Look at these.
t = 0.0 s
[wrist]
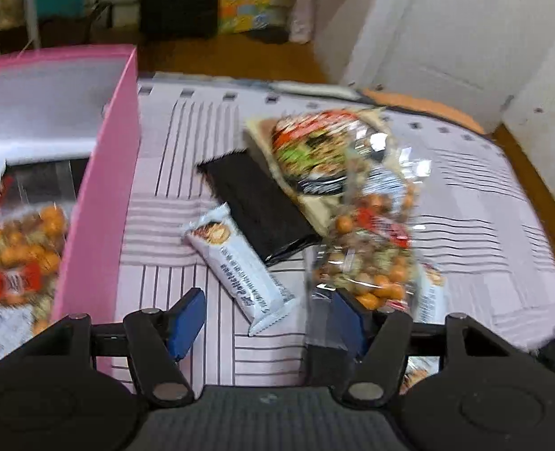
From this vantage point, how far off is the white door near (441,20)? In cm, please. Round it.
100 centimetres
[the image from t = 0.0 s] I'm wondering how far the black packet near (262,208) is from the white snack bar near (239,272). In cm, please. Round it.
7 centimetres
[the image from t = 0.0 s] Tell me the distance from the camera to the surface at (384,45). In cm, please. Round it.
111 centimetres
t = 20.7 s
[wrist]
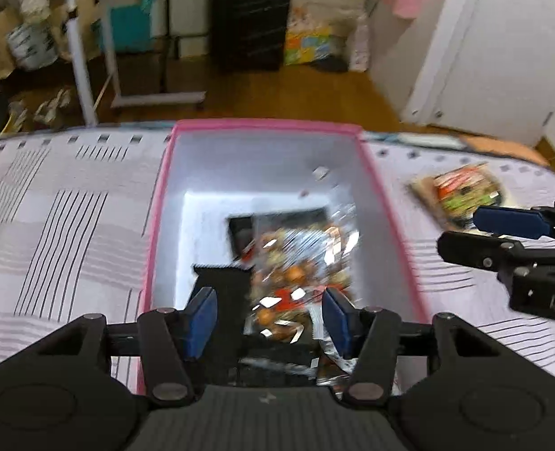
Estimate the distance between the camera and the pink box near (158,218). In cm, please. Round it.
26 centimetres
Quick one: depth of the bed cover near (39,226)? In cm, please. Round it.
34 centimetres
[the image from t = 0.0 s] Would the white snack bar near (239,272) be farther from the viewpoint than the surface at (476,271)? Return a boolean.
false
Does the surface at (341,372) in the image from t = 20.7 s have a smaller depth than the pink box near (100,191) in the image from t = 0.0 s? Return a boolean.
false
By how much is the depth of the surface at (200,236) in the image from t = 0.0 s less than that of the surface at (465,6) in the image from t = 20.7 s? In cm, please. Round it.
67 centimetres
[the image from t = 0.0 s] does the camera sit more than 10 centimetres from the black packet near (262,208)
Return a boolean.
true
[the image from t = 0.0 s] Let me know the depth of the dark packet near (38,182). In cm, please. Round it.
22 centimetres
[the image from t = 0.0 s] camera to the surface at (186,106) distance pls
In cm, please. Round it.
37 centimetres
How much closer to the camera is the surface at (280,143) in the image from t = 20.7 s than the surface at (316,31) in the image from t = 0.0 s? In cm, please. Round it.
106 centimetres
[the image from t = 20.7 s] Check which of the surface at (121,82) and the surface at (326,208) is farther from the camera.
the surface at (121,82)
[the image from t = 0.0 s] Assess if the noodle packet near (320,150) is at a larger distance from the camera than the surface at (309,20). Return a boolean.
false
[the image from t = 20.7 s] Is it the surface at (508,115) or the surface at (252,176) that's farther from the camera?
the surface at (508,115)
